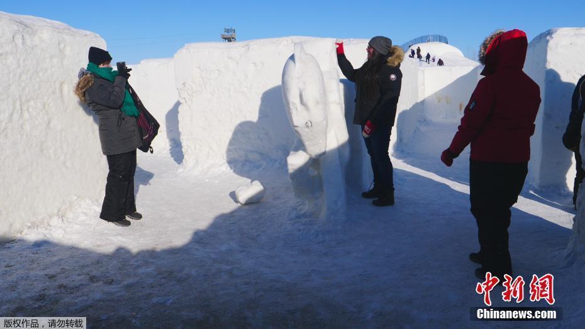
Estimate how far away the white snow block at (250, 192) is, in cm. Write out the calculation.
Endpoints: (236, 199), (265, 187)
Physical size ≈ 35.0 cm
Size in the image = sqrt((265 - 236)^2 + (199 - 187)^2) = 31 px
Focal length ≈ 400 px
Depth = focal length * physical size / size in the image = 400 * 35.0 / 31 = 451.6 cm
